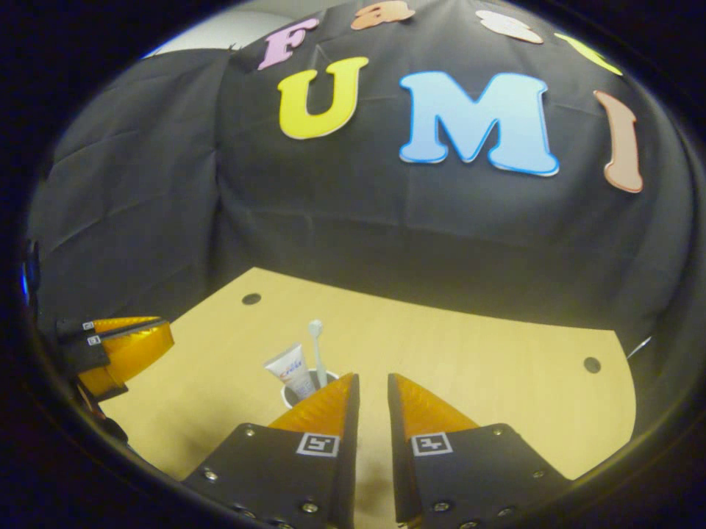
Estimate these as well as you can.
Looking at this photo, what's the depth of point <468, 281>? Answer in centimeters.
about 50.3 cm
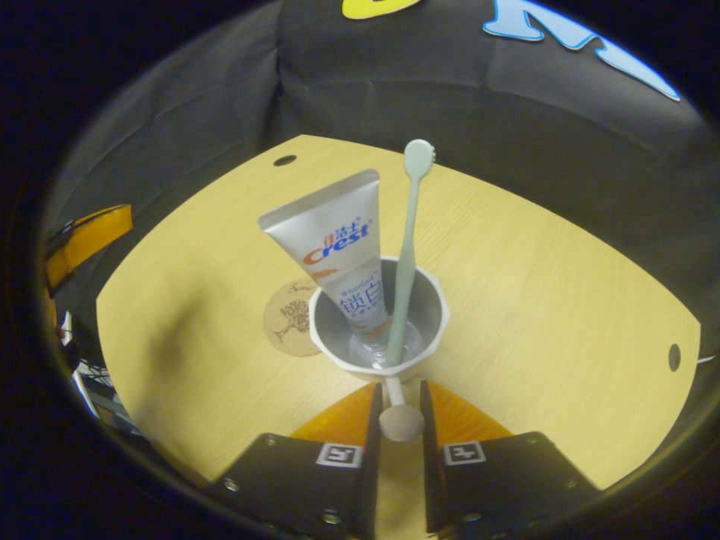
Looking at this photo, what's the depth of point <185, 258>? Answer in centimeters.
about 35.2 cm
